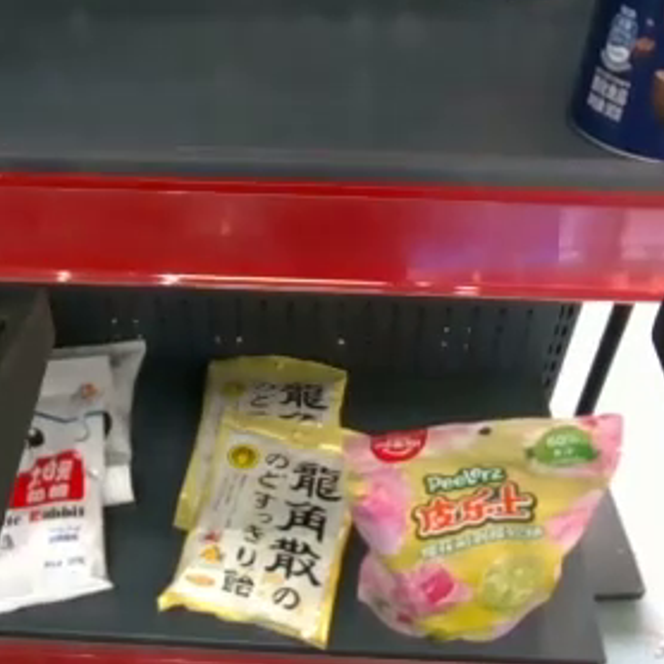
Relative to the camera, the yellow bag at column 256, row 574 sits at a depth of 24.0 in.
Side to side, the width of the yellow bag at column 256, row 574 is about 4.7 in.
